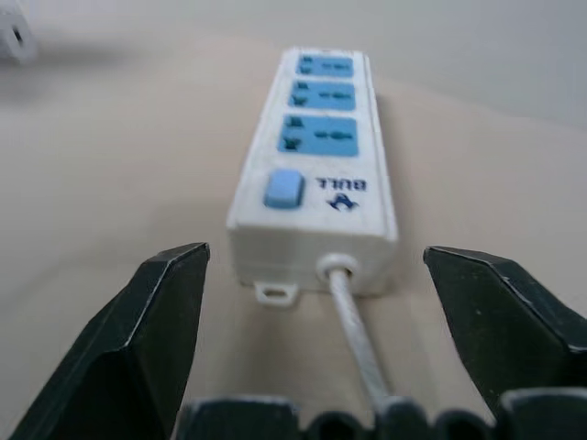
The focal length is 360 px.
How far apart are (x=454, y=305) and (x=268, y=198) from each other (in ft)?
0.204

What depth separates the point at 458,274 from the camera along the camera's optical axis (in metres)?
0.086

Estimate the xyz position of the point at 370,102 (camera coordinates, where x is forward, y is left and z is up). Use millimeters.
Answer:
(178, -40, 58)

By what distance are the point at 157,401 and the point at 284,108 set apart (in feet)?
0.448

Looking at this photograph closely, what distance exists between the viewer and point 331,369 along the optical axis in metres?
0.112

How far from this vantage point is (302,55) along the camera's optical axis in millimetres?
212

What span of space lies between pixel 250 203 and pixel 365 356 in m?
0.059

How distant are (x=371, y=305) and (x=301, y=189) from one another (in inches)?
1.92

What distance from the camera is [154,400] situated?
63 mm

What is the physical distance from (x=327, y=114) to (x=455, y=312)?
109 millimetres

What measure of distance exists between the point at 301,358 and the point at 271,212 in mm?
47

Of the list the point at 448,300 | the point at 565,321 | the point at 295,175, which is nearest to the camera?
the point at 565,321

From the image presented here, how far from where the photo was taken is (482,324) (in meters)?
0.076

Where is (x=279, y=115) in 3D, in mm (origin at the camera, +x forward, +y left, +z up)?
(164, 4, 47)

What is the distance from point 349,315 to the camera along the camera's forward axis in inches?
4.53

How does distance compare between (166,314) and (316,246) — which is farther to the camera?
(316,246)

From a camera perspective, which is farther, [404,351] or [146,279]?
[404,351]

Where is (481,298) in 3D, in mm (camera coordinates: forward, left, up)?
(75, -41, -17)

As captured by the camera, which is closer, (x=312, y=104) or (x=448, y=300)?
(x=448, y=300)

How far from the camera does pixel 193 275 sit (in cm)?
8.6

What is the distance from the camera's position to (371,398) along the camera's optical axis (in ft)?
0.330

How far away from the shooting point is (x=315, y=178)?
13.1 centimetres

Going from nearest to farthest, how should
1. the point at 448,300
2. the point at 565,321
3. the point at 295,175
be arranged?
the point at 565,321, the point at 448,300, the point at 295,175
